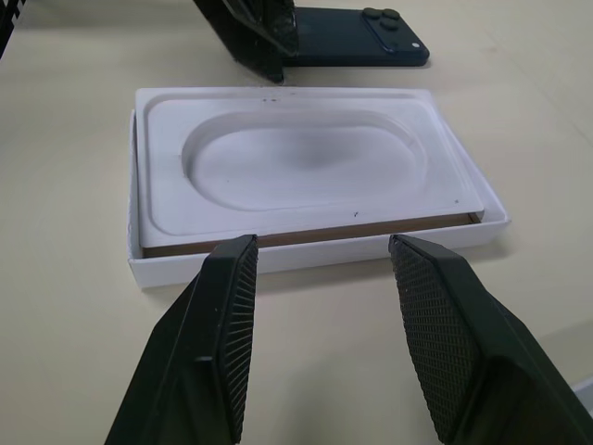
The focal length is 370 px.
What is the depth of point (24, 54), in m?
0.24
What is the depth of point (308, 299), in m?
0.15
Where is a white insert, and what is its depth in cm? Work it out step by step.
Pixel: (296, 171)
Edges: (138, 169), (458, 156)
Apparent size = sqrt((458 - 138)^2 + (169 - 156)^2) = 320 px
Actual size: about 16.6 cm
Distance = focal length * actual size / apparent size = 370 * 16.6 / 320 = 19.2 cm
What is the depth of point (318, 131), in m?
0.21
